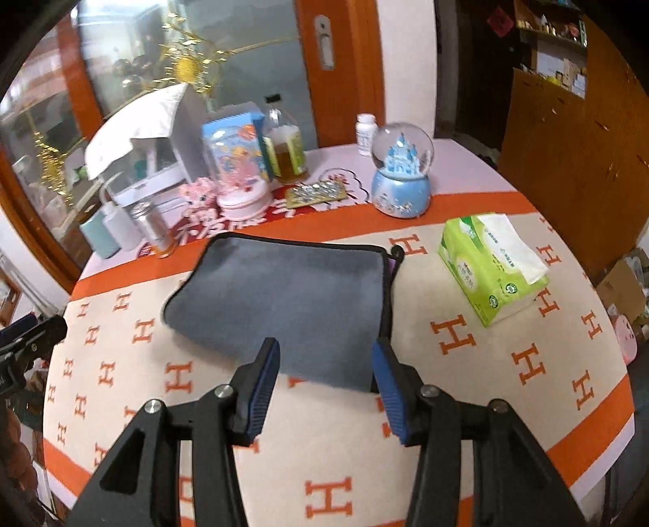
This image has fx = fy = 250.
[request] Of the two, the surface at (441, 333) and the blue snow globe at pixel (402, 174), which is closest to the camera?
[reply] The surface at (441, 333).
[request] What depth does the camera see the green tissue pack at pixel (495, 268) at in cm?
[reply] About 23 centimetres.
[request] What is the depth value of the surface at (390, 320) in cm?
[reply] About 27 centimetres.
[request] What's the z-distance of the surface at (126, 337) from the camera in cm?
[reply] About 31 centimetres.
[request] How far away from the viewer does the surface at (186, 343) sit in cm?
[reply] About 30 centimetres.
[request] Is the surface at (428, 252) more than 70 centimetres from where the picture was taken?
[reply] No.
[request] i need the depth for the surface at (159, 347)
In cm, please.
[reply] About 29 centimetres.
